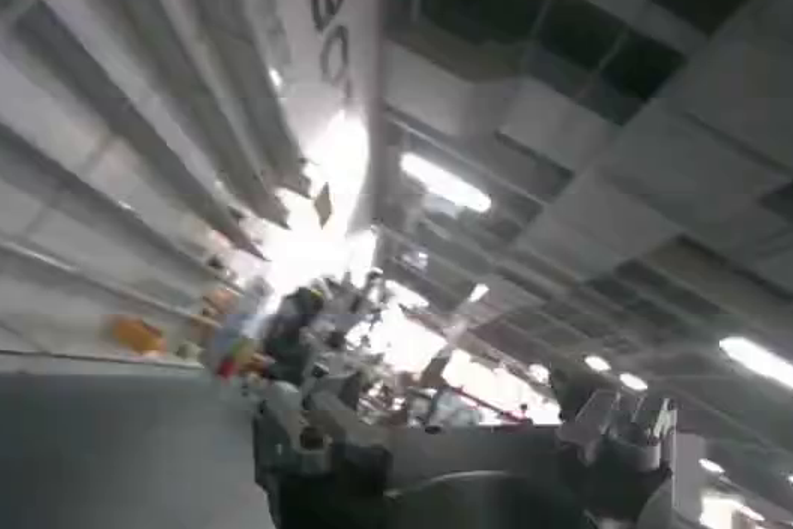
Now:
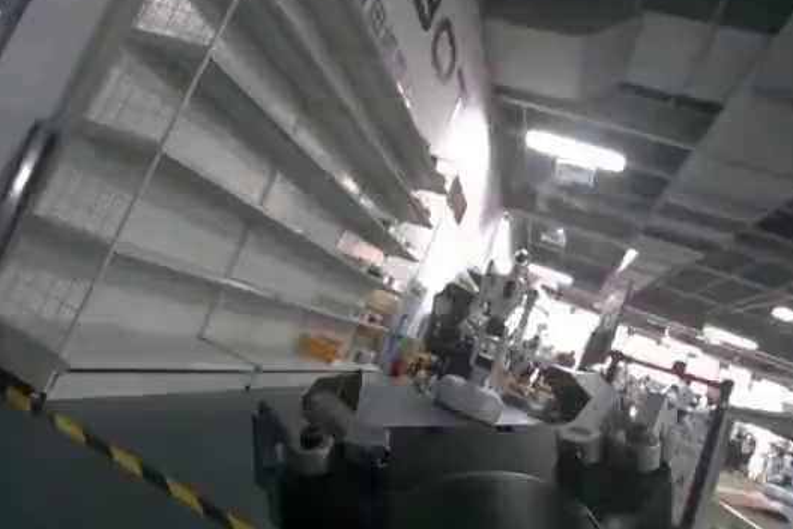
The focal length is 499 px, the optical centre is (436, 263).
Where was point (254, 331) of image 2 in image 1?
[50, 307]
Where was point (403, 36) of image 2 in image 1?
[292, 31]
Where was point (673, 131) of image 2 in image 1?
[533, 186]
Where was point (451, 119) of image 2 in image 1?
[329, 125]
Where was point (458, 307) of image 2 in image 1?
[305, 312]
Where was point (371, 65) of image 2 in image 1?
[247, 53]
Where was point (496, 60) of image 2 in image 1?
[388, 80]
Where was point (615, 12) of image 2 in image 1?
[500, 68]
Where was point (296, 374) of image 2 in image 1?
[95, 363]
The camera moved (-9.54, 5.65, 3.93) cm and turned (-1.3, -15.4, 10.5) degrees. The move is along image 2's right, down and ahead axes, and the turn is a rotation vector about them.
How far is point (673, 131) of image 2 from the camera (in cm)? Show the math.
In image 1: (533, 186)
Lens distortion: small
Corrected for the turn = (533, 186) rotated by (1.3, 15.4, -10.5) degrees = (665, 136)
Disparity in x = 665 − 673 = -8 px, too small to triangulate
Depth by eye ≈ 518.5 cm
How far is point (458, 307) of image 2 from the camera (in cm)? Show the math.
In image 1: (305, 312)
Lens distortion: small
Corrected for the turn = (305, 312) rotated by (1.3, 15.4, -10.5) degrees = (451, 309)
Disparity in x = 451 − 458 = -7 px, too small to triangulate
Depth by eye ≈ 657.0 cm
